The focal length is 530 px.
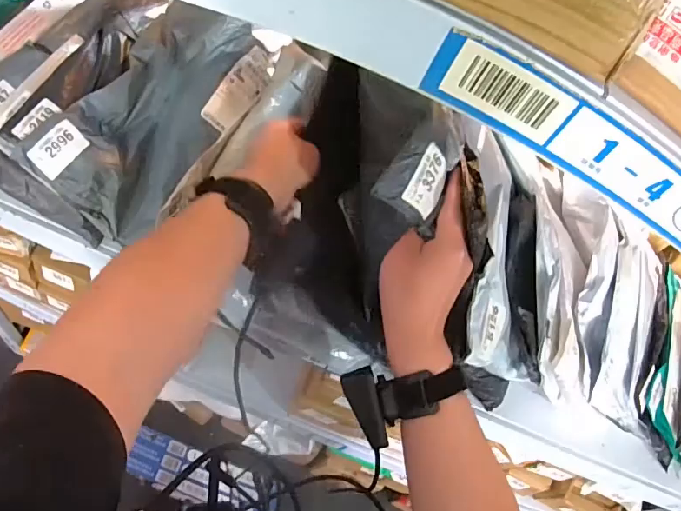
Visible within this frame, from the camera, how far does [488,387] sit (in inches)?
22.26

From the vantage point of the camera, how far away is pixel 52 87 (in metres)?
0.495

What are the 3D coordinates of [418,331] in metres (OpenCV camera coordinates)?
(0.064, 0.060, 0.425)

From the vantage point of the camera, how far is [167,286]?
1.052 ft

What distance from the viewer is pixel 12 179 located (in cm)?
49.7

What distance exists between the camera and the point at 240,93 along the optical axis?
22.46 inches

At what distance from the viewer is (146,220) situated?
514 mm

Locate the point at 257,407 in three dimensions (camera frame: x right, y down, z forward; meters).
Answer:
(-0.142, 0.265, 0.894)

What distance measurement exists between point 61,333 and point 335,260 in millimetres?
315

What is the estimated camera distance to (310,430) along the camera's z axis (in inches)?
34.52

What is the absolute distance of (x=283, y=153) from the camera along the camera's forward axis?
1.522ft

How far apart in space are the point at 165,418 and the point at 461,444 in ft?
3.658

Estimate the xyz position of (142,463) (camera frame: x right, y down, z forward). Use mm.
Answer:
(-509, 539, 1243)

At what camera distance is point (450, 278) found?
42.6 centimetres
